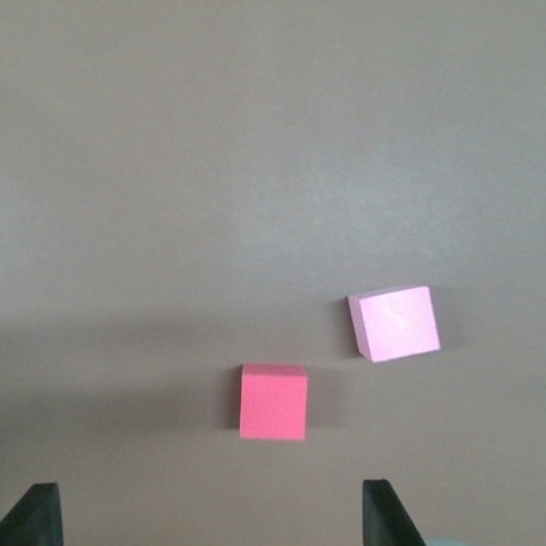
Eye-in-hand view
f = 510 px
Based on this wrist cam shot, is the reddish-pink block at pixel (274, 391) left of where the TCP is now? No.
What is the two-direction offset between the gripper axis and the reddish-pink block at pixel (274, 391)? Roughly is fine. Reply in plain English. To center the reddish-pink block at pixel (274, 391) on the tool axis, the gripper moves 4 centimetres right and 6 centimetres down.
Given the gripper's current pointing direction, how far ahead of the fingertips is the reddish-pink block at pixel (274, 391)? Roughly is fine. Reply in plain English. The axial distance from the jaws to the reddish-pink block at pixel (274, 391) is 30 centimetres.
